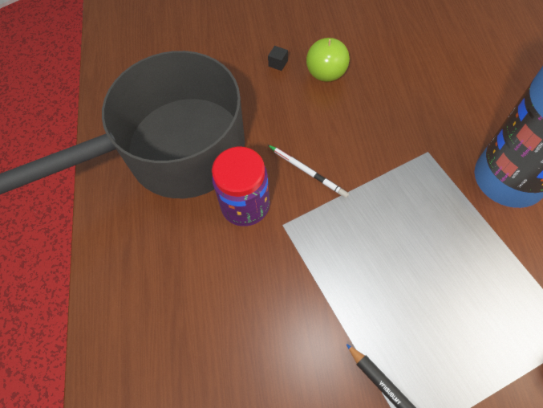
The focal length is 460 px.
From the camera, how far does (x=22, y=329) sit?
4.593ft

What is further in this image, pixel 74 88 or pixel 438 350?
pixel 74 88

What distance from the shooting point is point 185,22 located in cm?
74.6

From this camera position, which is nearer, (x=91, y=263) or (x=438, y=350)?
(x=438, y=350)

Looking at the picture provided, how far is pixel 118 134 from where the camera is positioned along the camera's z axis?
23.43 inches

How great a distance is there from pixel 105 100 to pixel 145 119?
10.1cm

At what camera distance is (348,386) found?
49.8 centimetres

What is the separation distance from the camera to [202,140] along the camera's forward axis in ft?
2.094

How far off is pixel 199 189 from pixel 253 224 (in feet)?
0.274

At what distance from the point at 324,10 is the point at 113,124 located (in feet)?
1.288

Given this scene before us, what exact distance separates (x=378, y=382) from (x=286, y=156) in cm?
29.5

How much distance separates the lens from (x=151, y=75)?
0.611 meters

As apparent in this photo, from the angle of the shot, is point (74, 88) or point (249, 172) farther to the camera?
point (74, 88)

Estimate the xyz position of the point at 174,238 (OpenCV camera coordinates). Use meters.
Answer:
(-0.123, 0.044, 0.579)

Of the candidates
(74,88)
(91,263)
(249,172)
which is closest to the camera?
(249,172)

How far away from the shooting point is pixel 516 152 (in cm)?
50.6

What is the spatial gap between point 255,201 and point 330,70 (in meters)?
0.237

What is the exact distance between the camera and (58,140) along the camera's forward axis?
1706 mm

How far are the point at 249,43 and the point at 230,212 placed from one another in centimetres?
31.4

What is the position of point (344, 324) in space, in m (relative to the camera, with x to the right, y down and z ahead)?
(0.082, 0.135, 0.526)

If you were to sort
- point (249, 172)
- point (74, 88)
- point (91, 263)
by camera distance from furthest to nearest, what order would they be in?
point (74, 88) → point (91, 263) → point (249, 172)

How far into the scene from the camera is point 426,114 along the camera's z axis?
2.126ft

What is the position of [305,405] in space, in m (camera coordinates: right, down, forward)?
(0.035, 0.212, 0.491)
